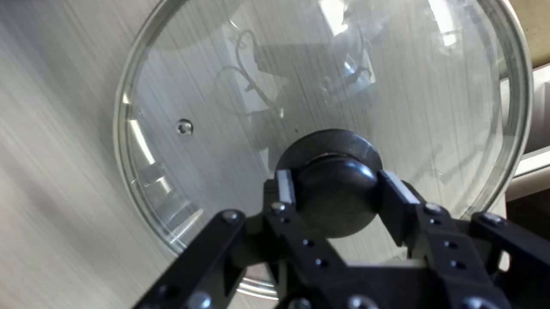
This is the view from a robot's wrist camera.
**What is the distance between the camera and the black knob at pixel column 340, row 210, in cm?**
Estimated at 15.0 centimeters.

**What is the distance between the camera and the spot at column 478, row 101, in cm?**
Estimated at 18.6 centimeters.

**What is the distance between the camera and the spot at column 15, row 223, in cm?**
Estimated at 21.6 centimeters.

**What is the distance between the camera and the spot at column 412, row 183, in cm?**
Estimated at 21.5 centimeters.

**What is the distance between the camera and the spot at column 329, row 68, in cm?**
Estimated at 17.6 centimeters.

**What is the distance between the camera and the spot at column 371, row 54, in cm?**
Estimated at 17.4 centimeters.

